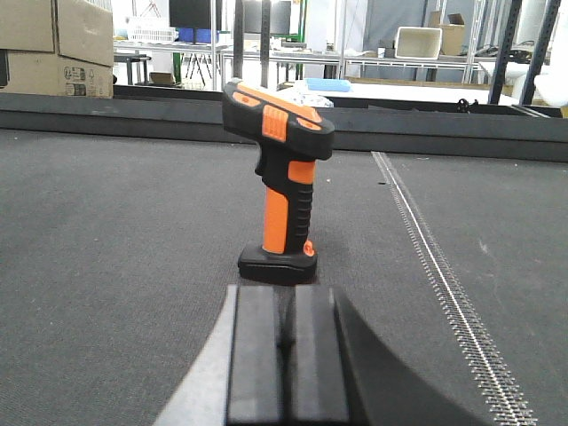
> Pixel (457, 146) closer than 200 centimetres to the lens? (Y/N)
Y
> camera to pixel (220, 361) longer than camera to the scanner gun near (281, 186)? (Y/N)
N
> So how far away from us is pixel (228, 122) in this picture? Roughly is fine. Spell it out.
Thirty-seven centimetres
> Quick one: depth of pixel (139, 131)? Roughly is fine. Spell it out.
Ninety-four centimetres
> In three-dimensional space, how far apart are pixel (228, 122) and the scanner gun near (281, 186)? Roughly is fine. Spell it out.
Eight centimetres
